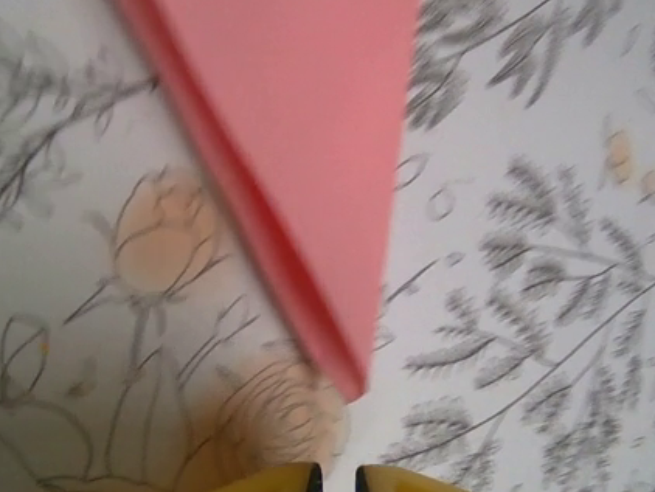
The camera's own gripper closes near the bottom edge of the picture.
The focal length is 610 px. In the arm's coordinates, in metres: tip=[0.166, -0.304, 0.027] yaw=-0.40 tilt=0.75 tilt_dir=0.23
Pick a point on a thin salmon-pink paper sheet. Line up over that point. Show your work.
Thin salmon-pink paper sheet: at (269, 5)
Going straight down, the gripper lands at: (290, 465)
Gap right in the image ≈ -0.004 m
Gap up in the image ≈ 0.076 m
Image right, in the arm's axes = (cos(yaw), sin(yaw)) = (cos(-0.40), sin(-0.40)) = (0.921, -0.389)
Image up, in the arm's axes = (-sin(yaw), cos(yaw)) = (0.389, 0.921)
Move = gap right × image right + gap up × image up = -0.004 × (0.921, -0.389) + 0.076 × (0.389, 0.921) = (0.026, 0.072) m
New position = tip + move = (0.166, -0.304) + (0.026, 0.072) = (0.192, -0.232) m
Length of the move = √(0.026² + 0.072²) = 0.077 m
Lined up before moving (within 0.02 m)? 0.077 ≥ 0.02, so no
